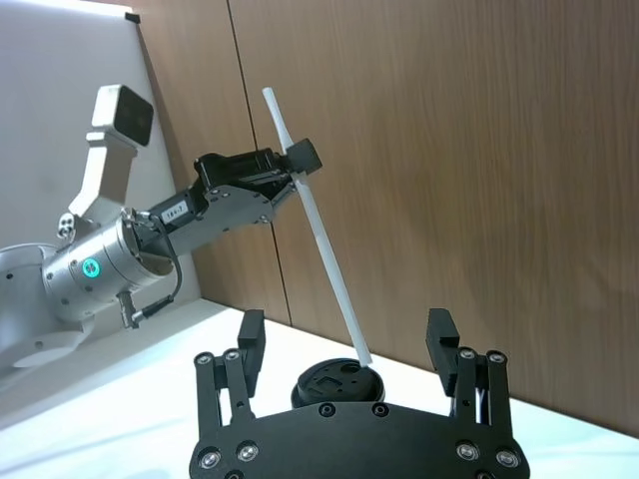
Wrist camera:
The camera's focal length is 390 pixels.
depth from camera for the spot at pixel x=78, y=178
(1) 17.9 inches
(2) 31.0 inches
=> (2)
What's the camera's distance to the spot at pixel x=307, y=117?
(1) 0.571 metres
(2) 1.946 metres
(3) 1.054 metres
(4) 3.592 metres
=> (1)
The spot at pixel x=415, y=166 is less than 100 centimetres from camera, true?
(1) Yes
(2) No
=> (1)
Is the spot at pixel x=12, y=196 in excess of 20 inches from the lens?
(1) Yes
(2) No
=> (1)
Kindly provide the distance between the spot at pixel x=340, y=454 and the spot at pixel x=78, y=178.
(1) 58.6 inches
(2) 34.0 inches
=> (2)
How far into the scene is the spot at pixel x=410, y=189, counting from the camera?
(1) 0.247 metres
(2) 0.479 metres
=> (2)
